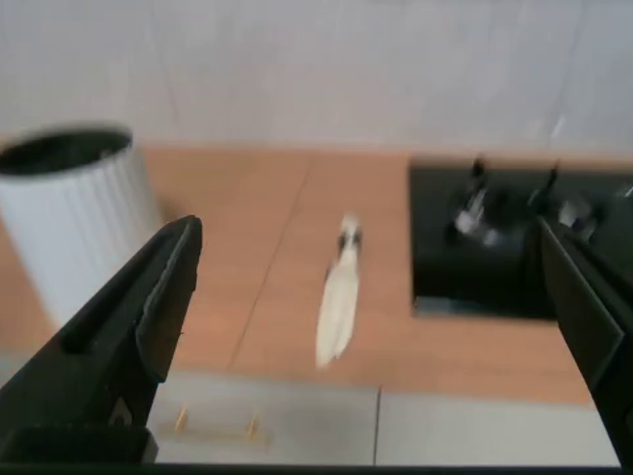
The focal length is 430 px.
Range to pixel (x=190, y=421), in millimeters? 517 mm
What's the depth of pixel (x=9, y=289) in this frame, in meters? 0.526 m
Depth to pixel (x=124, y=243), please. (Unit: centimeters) 48.4 cm
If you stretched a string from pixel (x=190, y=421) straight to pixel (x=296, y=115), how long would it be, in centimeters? 61.1 cm
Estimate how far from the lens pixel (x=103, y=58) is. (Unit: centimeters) 87.9 cm
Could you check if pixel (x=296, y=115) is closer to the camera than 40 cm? no
